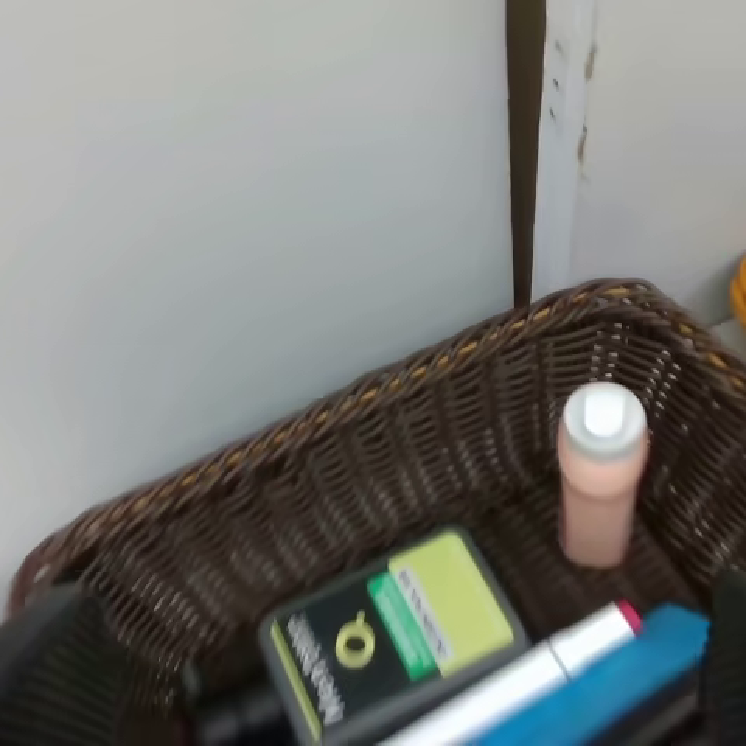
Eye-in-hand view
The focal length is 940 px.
How much further along its pointing direction must the tool tip go to reach the level of the pink white-capped bottle?
approx. 19.9 centimeters

need to line the fingers up with the dark basket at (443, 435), which way, left or right?
right

To get my fingers lined up with the pink white-capped bottle, which way and how far do I move sideways?
7.7 centimeters right

What forward advance puts the fingertips level with the dark basket?
approx. 26.8 centimeters

